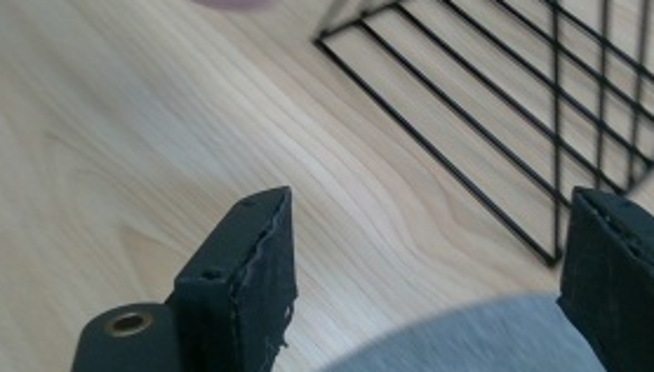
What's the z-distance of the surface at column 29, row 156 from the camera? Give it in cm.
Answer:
26.9
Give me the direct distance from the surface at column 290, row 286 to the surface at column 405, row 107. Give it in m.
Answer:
0.210
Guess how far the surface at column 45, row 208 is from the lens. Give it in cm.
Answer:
25.4
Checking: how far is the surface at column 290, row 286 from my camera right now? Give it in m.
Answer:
0.098
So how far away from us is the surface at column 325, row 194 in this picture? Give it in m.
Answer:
0.259
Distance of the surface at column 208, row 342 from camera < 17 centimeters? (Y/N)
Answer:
Y
